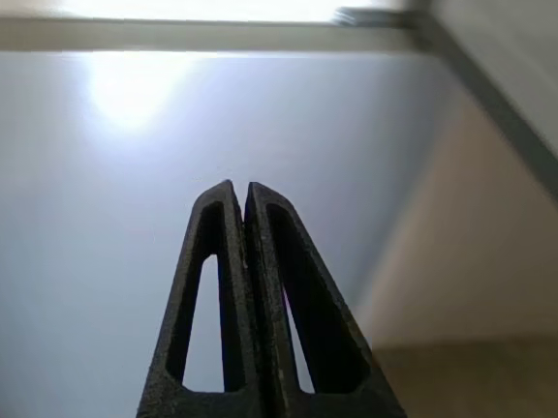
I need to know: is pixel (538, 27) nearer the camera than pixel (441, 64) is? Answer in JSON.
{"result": true}

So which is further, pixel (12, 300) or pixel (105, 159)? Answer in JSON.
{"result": "pixel (12, 300)"}

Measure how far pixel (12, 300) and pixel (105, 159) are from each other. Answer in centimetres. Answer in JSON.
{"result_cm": 27.5}

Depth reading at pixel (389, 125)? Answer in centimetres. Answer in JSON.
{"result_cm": 77.5}

